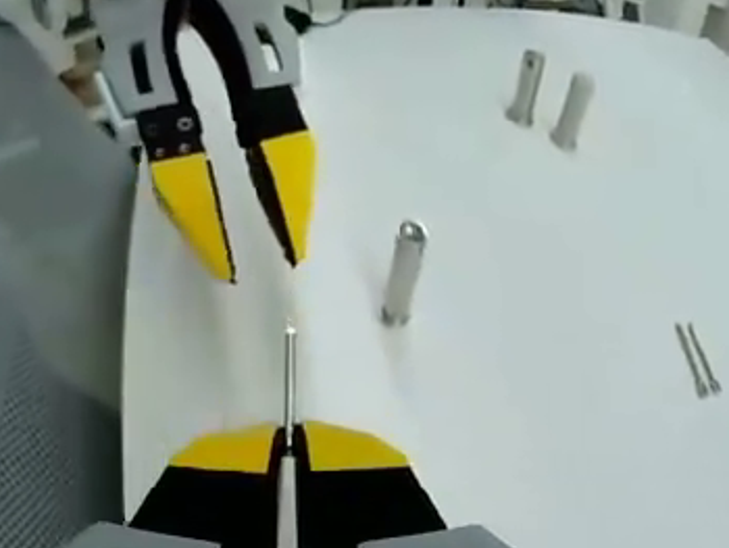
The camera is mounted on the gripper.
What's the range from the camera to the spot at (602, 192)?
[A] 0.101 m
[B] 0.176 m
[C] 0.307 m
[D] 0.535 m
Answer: [C]
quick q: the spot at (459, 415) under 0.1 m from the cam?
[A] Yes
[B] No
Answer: [B]
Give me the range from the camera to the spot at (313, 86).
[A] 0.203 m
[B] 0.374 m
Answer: [B]
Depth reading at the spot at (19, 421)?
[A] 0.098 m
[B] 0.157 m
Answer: [B]
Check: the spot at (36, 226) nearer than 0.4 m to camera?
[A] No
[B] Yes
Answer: [B]
